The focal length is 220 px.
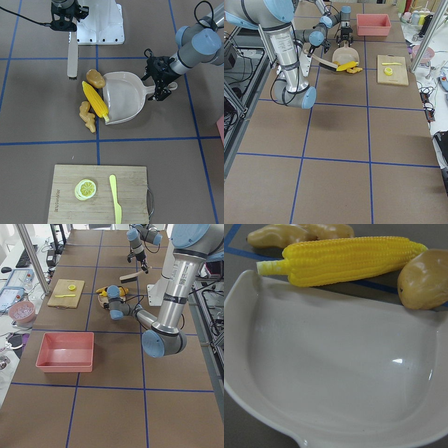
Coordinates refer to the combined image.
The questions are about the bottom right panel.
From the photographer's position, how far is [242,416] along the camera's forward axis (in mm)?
190

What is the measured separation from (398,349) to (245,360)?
158mm

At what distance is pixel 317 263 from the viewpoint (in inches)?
8.89

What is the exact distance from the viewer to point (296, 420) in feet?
0.632

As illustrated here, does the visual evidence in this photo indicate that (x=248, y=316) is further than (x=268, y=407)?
Yes

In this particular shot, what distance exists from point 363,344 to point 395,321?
0.162 ft

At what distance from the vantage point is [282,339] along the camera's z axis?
226mm

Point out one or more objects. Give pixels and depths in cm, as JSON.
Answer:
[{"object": "empty pan", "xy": [344, 378], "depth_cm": 21.5}]

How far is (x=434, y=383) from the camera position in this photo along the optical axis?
0.223 m

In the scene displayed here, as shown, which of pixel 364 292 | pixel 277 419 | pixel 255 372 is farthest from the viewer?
pixel 364 292

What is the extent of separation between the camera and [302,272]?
0.226 meters

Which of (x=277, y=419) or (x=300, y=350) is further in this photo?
(x=300, y=350)

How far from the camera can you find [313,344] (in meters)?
0.228

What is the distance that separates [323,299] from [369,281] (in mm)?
67

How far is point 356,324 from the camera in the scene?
0.244 metres

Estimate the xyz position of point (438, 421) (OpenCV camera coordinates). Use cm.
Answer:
(8.9, 7.5, 19.1)

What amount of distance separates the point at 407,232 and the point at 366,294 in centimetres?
13.6

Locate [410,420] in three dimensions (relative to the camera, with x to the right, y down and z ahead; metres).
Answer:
(0.070, 0.079, 0.204)
